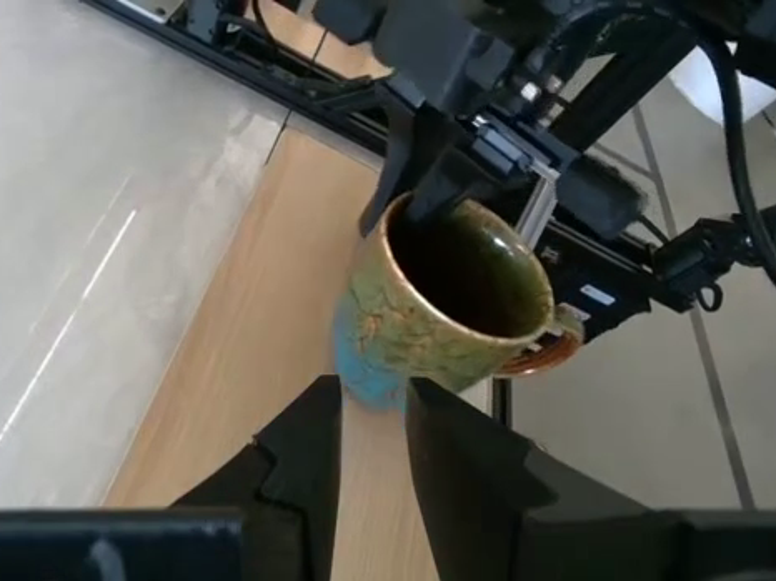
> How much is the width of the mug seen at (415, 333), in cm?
around 11.9 cm
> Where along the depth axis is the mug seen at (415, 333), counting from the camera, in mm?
around 269 mm
